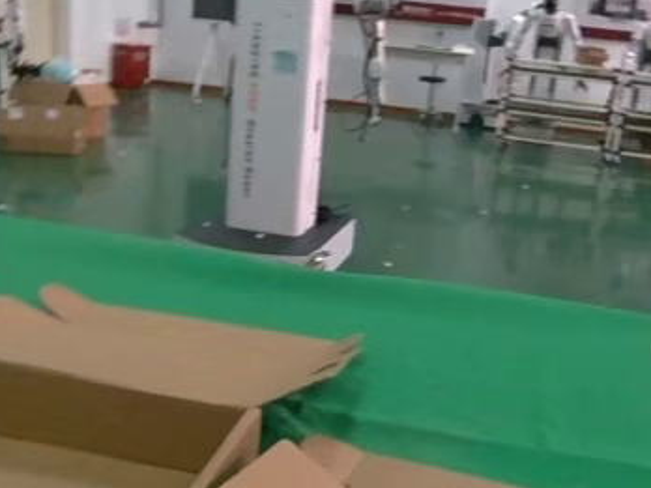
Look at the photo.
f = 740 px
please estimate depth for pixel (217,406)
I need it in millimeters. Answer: Roughly 466 millimeters
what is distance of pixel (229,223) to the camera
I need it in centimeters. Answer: Roughly 274.8 centimeters
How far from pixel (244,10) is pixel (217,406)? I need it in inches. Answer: Roughly 87.2 inches
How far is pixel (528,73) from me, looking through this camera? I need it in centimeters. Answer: Roughly 608.6 centimeters
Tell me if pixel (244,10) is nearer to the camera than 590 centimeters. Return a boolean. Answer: True
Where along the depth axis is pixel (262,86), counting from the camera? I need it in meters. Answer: Roughly 2.545 meters
